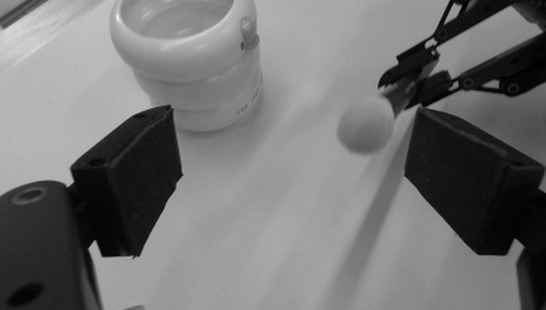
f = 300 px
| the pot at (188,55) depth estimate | 7.3 in |
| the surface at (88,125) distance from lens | 11.0 in |
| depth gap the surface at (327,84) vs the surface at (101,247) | 8.3 in |
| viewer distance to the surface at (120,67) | 12.3 in |
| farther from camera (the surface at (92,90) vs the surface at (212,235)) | The surface at (92,90) |
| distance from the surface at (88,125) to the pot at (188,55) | 6.1 in |
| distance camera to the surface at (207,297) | 8.2 in |
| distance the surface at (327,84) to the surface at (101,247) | 9.8 in |
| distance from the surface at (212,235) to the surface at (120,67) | 8.2 in |
